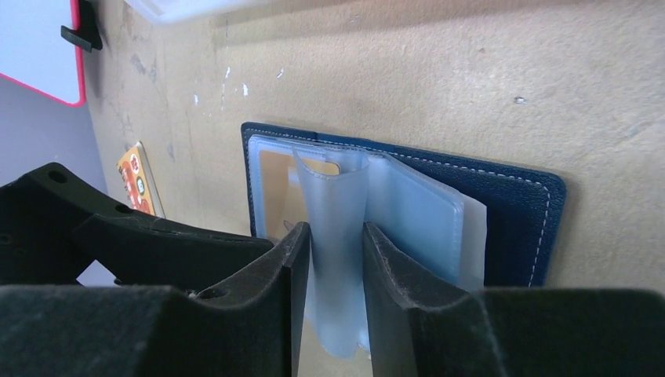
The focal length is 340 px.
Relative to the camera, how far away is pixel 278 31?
168mm

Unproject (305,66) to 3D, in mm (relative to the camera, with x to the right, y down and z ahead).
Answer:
(-16, -60, 160)

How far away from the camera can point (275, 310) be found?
0.067m

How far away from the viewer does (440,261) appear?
0.116 meters

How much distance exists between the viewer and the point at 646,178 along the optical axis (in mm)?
83

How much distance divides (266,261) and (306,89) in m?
0.095

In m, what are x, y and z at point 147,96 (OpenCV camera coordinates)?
(-0.183, -0.093, 0.324)

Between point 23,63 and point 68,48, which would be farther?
point 23,63

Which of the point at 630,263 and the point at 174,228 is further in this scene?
the point at 174,228

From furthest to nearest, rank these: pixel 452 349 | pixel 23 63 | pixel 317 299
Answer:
pixel 23 63 > pixel 317 299 > pixel 452 349

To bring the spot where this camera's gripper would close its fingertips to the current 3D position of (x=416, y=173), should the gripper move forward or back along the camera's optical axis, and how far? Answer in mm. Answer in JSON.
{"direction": "back", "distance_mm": 26}

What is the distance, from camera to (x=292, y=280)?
0.302 ft

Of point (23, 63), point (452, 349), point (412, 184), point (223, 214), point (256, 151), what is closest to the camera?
point (452, 349)

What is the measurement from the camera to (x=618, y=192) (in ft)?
0.287

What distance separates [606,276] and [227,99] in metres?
0.210

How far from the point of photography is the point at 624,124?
3.29 inches

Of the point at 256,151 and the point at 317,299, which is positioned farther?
the point at 256,151

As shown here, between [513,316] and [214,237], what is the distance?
0.154m

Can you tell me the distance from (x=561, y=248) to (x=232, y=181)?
0.656 ft

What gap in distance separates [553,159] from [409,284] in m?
0.057

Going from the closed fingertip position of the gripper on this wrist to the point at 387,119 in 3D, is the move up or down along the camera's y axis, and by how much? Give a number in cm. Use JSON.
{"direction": "up", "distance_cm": 4.4}

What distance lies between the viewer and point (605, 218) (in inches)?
3.57

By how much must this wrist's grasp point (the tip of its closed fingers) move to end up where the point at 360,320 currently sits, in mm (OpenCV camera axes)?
(12, 43, 8)

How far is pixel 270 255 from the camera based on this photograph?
10.3 cm

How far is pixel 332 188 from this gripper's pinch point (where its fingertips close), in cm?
2.5

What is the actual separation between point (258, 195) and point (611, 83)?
15.5 cm

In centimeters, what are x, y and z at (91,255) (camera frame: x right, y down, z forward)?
(-12.1, 3.0, 16.5)
